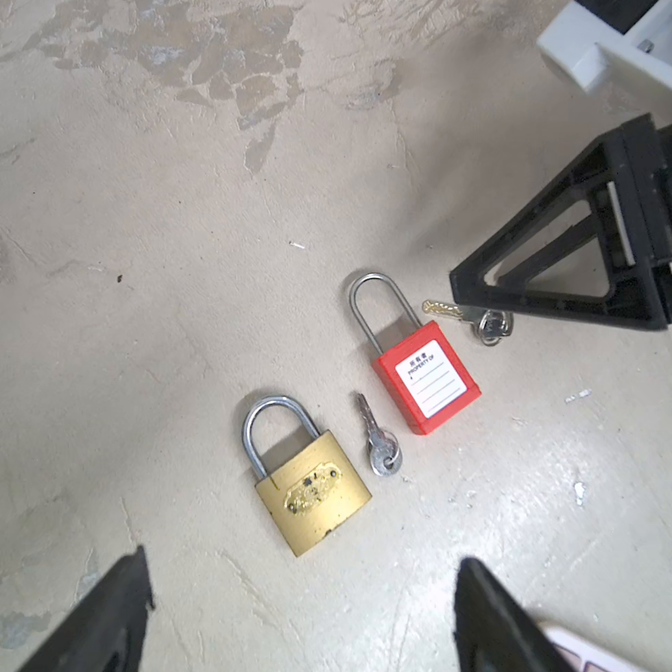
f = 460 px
(1) Answer with one object name: which is farther from the gripper's fingertips, the red padlock at <426, 378> or the brass padlock at <311, 492>?
Solution: The red padlock
(2) Should the gripper move to the right or to the left in order to line up with the small silver key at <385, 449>?
Solution: Right
